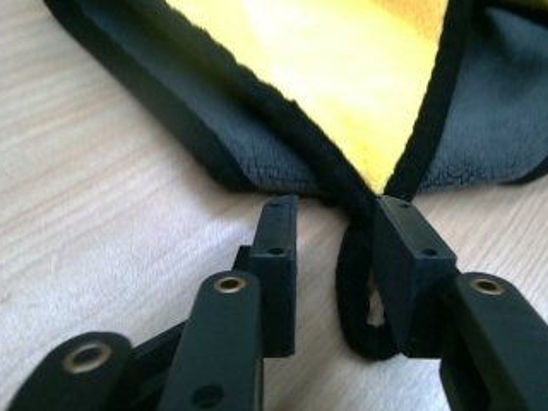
Straight-line distance, the point at [168, 98] to the point at [192, 291], in cm? Use a full sentence. distance from the point at [168, 98] to the point at [192, 291] is roughly 6 centimetres
i need the depth for the point at [273, 120]
Give it in cm. Use a full sentence. From where the picture was taken, the point at [273, 120] is about 12 centimetres away.
Can the camera see the black hem right now? yes
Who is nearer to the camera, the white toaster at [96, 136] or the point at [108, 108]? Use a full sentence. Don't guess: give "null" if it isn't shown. null
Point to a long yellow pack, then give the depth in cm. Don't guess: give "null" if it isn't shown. null
